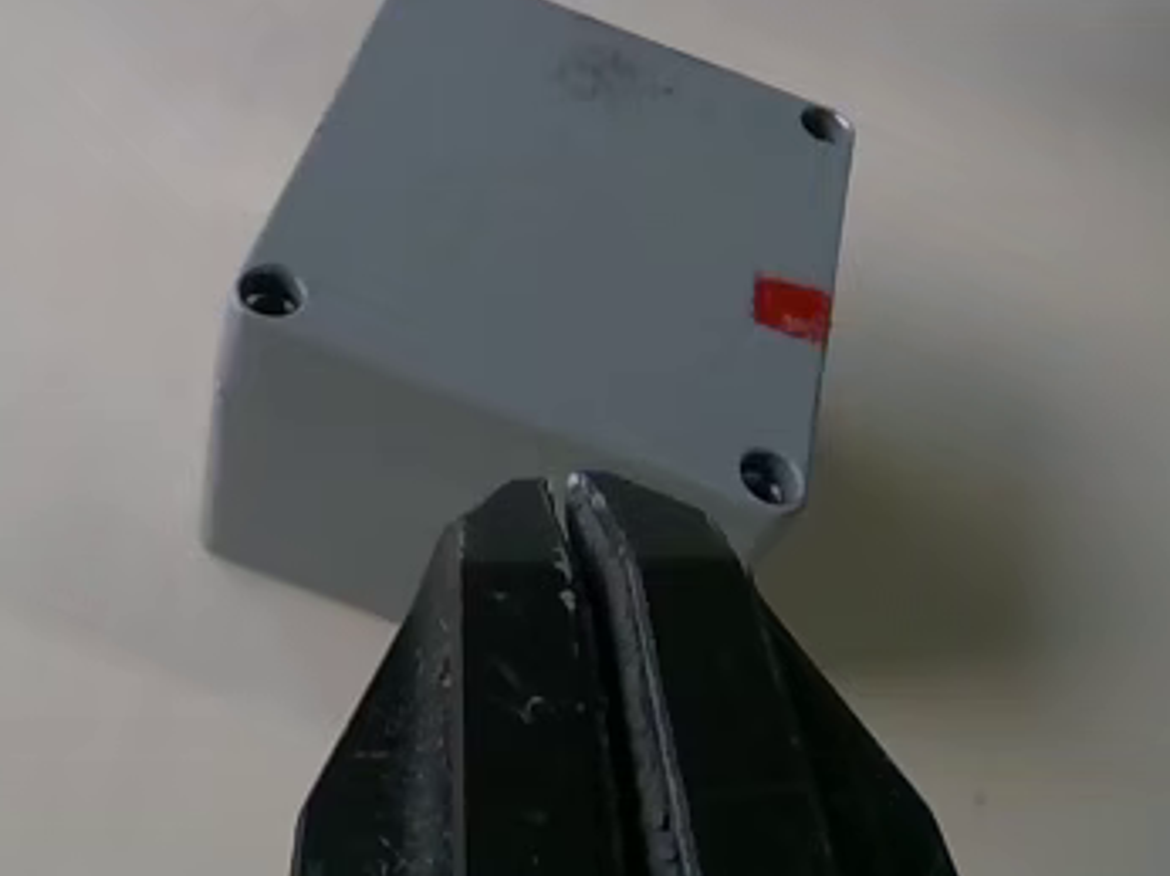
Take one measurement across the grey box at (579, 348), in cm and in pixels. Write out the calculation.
True span ~ 7.3 cm
Endpoints: (261, 234), (812, 432)
Span in pixels = sqrt((812 - 261)**2 + (432 - 234)**2) = 585 px
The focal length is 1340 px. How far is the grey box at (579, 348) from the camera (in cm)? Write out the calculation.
Distance = focal length * true span / span in pixels = 1340 * 7.3 / 585 = 16.7 cm
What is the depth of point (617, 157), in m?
0.188
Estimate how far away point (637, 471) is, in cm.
14.5
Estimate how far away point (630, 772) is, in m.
0.066
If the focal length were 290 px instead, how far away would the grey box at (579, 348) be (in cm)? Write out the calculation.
Distance = focal length * true span / span in pixels = 290 * 7.3 / 585 = 3.6 cm
